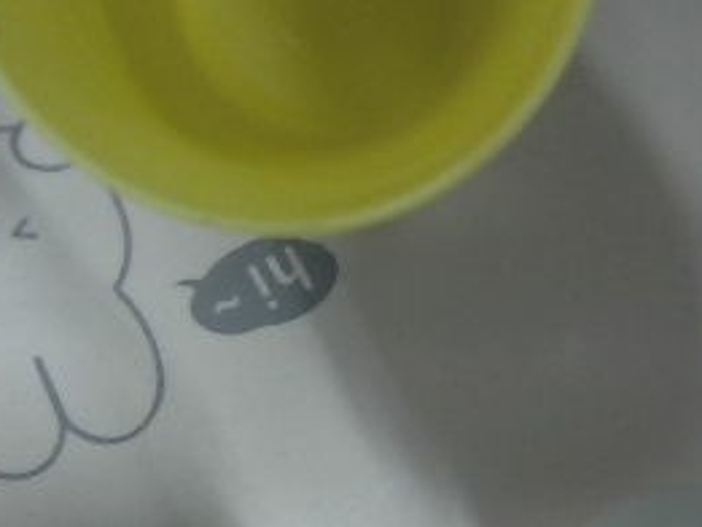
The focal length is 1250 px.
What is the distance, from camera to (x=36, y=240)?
0.232m

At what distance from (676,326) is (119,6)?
0.113m

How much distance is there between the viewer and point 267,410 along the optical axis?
9.19 inches

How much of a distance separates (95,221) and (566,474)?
9.9 centimetres

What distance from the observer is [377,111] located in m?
0.224

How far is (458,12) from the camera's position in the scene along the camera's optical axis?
0.218 meters

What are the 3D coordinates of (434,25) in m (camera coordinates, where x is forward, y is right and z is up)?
(0.222, 0.015, 0.041)

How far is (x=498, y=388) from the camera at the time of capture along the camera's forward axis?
9.09 inches

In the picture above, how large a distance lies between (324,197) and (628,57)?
0.289 feet

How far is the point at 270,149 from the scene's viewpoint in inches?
8.25

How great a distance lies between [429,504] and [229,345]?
0.157 ft

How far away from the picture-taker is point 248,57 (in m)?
0.224

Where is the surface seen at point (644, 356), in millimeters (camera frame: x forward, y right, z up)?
(229, 55, -17)

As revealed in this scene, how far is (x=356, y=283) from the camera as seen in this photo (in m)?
0.231

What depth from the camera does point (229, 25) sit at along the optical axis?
0.733ft

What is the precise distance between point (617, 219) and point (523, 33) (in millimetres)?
73

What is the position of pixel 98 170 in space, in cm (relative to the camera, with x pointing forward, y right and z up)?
(14.6, -2.9, 1.0)
